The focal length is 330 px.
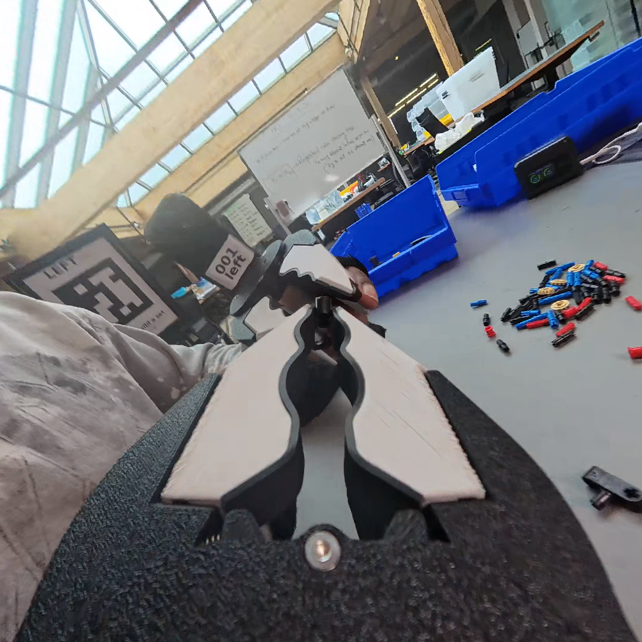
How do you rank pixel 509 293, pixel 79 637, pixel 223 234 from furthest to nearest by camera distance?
pixel 509 293, pixel 223 234, pixel 79 637

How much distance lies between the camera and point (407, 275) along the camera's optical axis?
20.76 inches

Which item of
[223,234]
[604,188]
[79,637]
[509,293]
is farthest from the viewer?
[604,188]

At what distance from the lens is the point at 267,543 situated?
5.1 centimetres

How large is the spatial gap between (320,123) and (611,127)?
7.019 ft

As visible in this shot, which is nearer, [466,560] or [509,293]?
[466,560]

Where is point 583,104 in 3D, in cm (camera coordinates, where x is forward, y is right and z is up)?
(53.0, 41.4, 33.8)

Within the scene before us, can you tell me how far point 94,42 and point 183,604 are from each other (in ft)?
23.20

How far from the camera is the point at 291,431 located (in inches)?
2.98

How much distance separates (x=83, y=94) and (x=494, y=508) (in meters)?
7.23

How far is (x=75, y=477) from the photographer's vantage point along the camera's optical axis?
22.9 cm

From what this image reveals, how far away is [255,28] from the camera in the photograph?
4.65m

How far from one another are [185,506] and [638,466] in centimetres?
19.6

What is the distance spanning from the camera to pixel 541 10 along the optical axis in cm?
504.3

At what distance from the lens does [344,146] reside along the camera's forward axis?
2.40m

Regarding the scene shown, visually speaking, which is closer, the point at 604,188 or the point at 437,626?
the point at 437,626

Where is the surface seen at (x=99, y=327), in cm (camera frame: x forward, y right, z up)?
(39.0, -26.1, -1.0)

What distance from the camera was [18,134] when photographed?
4998 mm

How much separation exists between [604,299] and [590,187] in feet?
0.91

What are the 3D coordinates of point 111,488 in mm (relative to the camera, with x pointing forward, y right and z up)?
(63, -42, -33)

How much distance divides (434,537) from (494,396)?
0.20 meters

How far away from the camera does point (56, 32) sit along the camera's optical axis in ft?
15.43
